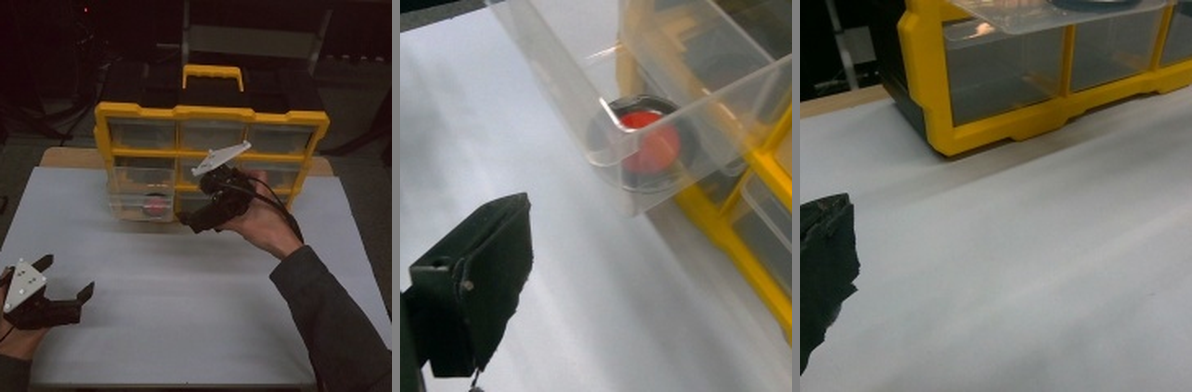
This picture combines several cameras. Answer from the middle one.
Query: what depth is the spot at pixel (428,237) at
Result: Looks like 31.3 centimetres.
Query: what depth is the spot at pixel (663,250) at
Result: Looks like 29.7 centimetres.
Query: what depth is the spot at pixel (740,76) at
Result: Looks like 18.1 centimetres.
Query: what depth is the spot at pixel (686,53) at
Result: Looks like 21.2 centimetres.
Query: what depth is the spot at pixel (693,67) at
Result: Looks like 21.2 centimetres.
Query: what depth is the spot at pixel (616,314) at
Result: Looks like 27.6 centimetres.
